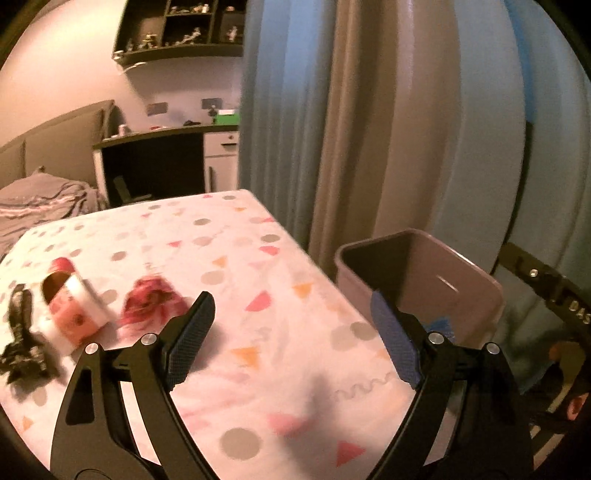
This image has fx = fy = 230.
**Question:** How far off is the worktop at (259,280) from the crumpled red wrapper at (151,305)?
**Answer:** 152 mm or so.

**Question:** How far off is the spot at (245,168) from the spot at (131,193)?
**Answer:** 885 mm or so.

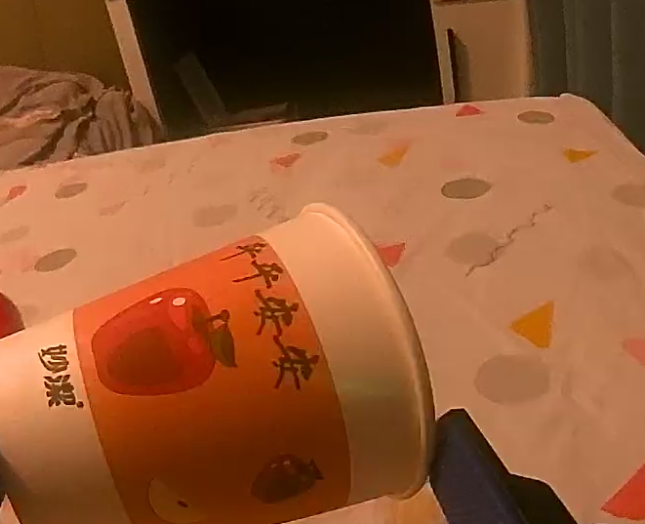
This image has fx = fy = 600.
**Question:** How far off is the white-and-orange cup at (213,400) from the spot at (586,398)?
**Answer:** 181 mm or so.

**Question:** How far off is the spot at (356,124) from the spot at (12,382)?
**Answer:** 449 mm or so.

